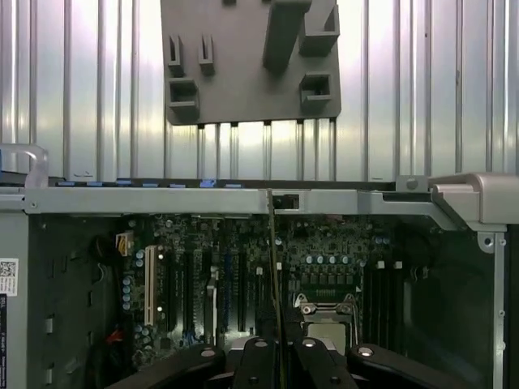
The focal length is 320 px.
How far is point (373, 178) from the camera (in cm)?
38.9
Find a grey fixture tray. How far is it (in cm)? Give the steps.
Location: (243, 90)
Edges: (164, 62), (338, 59)
Span in pixels = sqrt((338 - 164)**2 + (62 - 59)**2) = 174 px
True span ~ 20.3 cm
Distance from the camera = focal length * true span / span in pixels = 320 * 20.3 / 174 = 37.3 cm
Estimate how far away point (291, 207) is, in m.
0.217
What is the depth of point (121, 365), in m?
0.331
